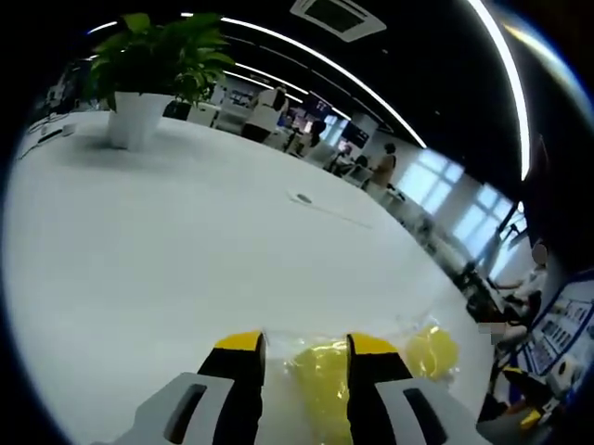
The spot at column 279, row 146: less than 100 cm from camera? No
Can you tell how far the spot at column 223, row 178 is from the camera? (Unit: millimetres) 344 mm
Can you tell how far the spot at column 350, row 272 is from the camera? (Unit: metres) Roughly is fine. 0.31 m
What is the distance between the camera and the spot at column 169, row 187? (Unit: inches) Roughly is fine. 9 in
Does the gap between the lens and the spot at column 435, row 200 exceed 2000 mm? Yes
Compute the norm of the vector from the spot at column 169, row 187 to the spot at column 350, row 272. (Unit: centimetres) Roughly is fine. 31 cm
